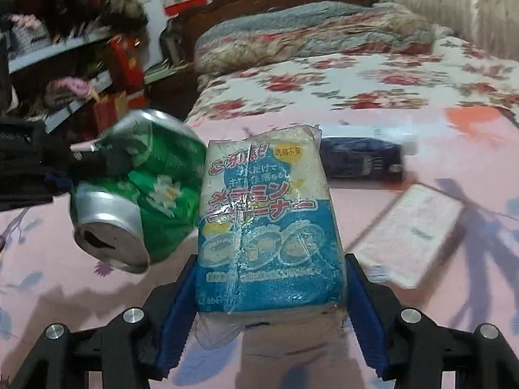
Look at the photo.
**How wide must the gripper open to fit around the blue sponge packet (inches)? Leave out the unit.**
2.1

